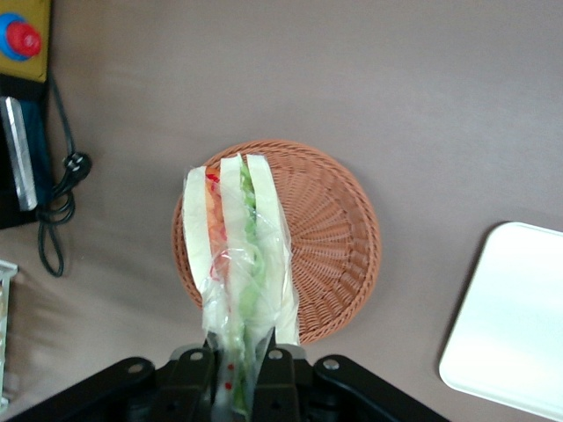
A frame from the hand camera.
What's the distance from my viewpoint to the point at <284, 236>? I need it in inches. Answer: 7.0 inches.
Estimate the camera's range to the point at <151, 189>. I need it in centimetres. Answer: 54.4 centimetres.
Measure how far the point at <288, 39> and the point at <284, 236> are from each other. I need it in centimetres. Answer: 38.1 centimetres.
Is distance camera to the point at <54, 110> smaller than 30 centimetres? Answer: No.
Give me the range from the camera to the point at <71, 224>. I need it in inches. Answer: 23.0 inches.
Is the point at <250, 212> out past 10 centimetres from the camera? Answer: Yes.
